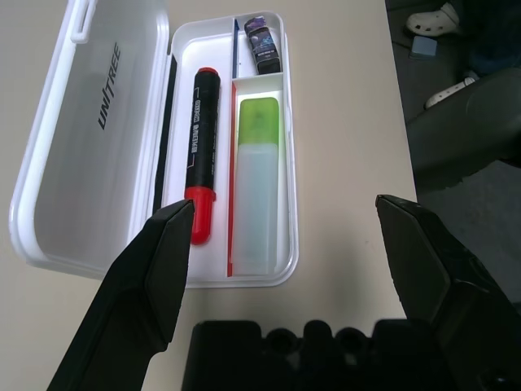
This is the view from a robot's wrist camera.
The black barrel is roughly 0.7 inches across.
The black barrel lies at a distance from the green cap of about 1.8 inches.
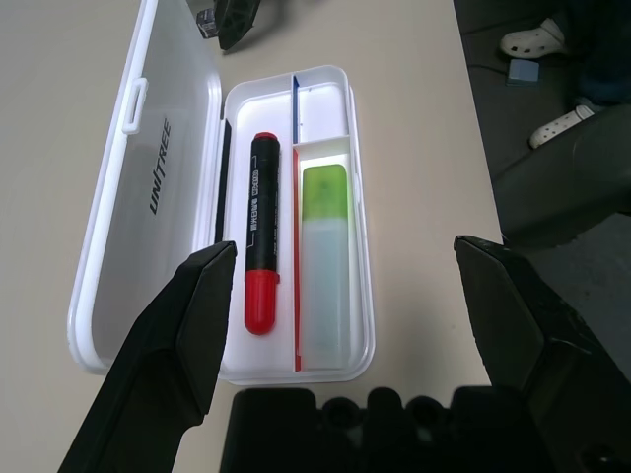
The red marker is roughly 0.7 inches across.
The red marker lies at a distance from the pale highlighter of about 1.6 inches.
